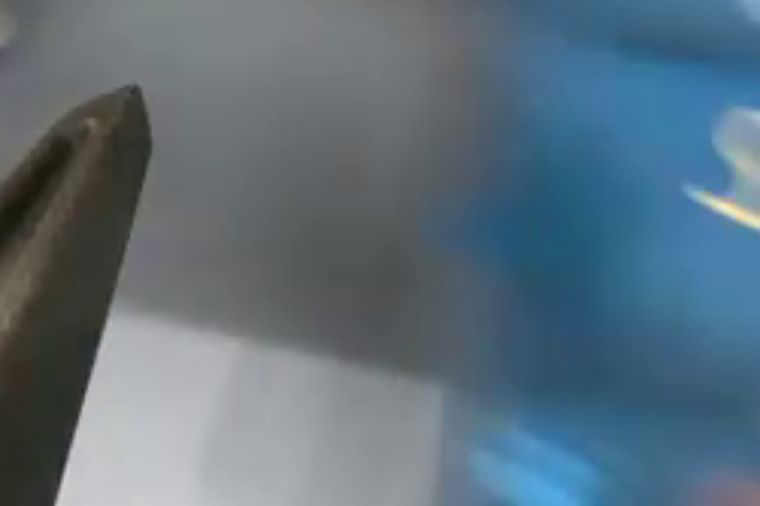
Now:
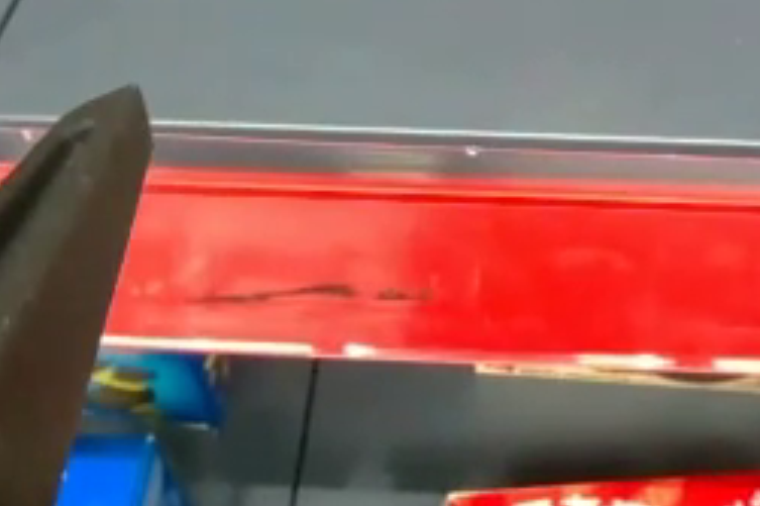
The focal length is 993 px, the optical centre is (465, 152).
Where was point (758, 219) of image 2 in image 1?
out of view
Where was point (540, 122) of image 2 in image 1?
out of view
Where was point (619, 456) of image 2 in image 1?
out of view
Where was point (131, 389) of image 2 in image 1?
out of view
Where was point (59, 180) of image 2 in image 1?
on the gripper
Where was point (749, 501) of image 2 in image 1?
out of view
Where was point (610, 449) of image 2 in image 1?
out of view
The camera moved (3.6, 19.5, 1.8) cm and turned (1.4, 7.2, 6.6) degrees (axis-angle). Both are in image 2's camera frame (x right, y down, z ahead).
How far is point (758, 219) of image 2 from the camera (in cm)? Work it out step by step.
Match in image 1: out of view, so can't triangulate
Estimated depth ≈ 19.3 cm
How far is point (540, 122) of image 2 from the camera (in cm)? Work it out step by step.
Match in image 1: out of view, so can't triangulate
Estimated depth ≈ 19.9 cm
